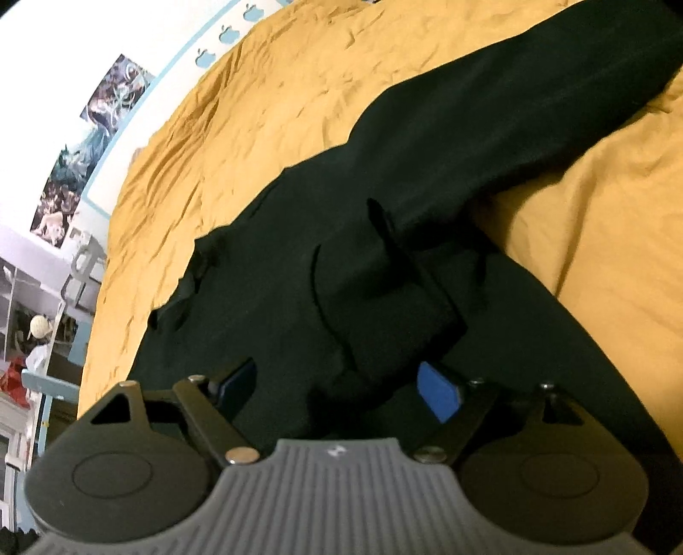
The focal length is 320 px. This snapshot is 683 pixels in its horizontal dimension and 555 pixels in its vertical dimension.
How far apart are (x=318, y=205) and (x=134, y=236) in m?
1.260

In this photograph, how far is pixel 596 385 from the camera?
0.345 ft

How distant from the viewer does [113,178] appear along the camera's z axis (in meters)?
1.467

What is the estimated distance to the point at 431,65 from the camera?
298 mm

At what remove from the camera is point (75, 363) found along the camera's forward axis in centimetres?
159.8

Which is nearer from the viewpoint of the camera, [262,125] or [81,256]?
[262,125]

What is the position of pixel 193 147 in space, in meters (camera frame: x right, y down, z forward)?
(-0.634, -0.609, 1.173)

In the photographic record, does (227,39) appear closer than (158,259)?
No

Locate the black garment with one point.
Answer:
[384,222]

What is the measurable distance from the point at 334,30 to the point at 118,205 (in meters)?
1.281

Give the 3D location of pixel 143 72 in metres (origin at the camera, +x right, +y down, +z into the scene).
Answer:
(-1.081, -1.183, 1.198)

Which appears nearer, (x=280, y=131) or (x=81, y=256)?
(x=280, y=131)

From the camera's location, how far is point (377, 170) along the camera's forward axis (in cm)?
25.4

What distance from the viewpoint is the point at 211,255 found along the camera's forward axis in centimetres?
39.4

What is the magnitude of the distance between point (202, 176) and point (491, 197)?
91.2cm

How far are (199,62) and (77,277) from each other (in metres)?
1.358

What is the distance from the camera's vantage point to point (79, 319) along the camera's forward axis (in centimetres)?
149.9

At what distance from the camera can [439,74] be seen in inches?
9.89
